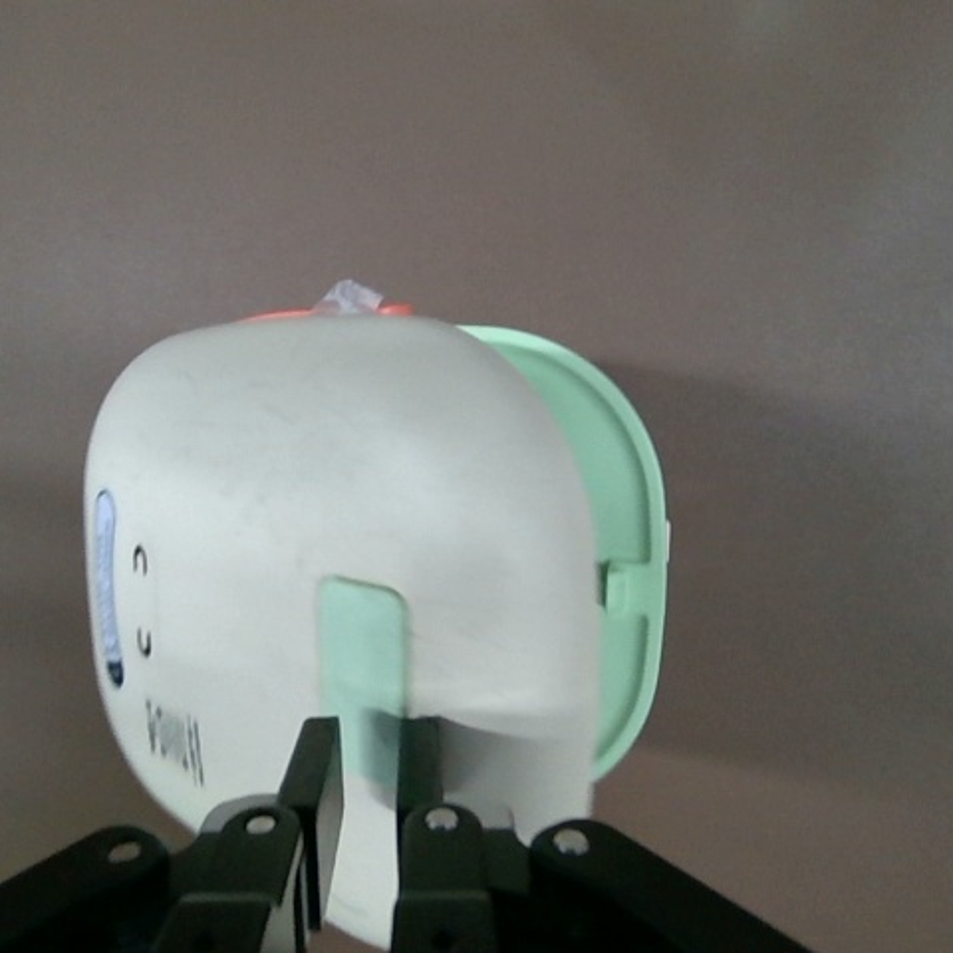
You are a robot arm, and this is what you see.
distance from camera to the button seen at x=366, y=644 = 0.155 m
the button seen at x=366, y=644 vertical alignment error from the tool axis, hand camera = up 0.019 m
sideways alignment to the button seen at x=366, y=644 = left 0.002 m
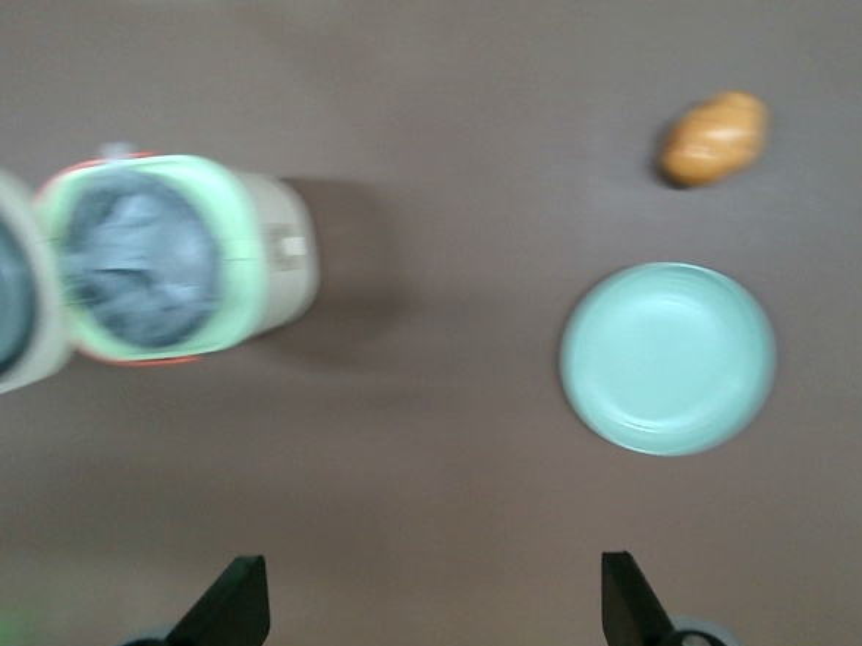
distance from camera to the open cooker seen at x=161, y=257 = 0.442 m
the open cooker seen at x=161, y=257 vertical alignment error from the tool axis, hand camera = up 0.091 m
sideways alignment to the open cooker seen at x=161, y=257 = left 0.239 m
